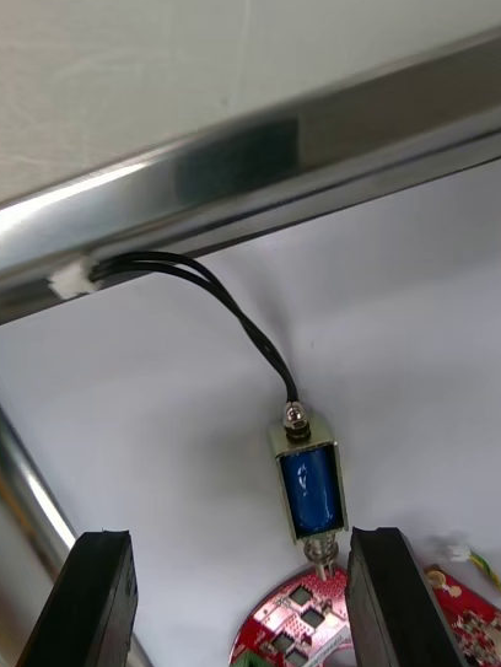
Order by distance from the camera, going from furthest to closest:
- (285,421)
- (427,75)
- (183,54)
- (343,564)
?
(343,564), (285,421), (183,54), (427,75)

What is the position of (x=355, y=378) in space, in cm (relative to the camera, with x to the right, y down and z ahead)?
(2.7, 1.2, 12.5)

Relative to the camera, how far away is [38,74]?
9.9cm

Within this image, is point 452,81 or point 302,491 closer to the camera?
point 452,81

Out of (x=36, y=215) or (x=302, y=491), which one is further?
(x=302, y=491)

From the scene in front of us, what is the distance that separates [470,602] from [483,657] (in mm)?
20

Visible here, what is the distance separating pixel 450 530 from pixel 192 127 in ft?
0.433

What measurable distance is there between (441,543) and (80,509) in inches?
4.19

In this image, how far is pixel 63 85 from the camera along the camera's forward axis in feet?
0.329

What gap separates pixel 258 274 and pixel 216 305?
13 mm

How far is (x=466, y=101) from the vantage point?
0.076 meters

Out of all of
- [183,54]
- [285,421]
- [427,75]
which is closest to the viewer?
[427,75]

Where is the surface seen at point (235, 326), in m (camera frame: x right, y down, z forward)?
(-0.004, -0.002, 0.119)

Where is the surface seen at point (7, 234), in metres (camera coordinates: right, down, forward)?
(-0.041, -0.017, 0.080)

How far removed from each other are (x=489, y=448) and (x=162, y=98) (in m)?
0.123

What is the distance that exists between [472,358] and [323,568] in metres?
0.071

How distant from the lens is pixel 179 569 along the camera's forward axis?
0.146 meters

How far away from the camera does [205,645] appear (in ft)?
0.518

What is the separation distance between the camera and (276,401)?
0.415ft

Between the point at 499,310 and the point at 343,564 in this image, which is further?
the point at 343,564

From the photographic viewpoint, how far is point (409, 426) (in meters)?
0.131

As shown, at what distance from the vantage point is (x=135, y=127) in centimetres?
10.4

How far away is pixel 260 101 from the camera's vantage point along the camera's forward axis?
0.103 m
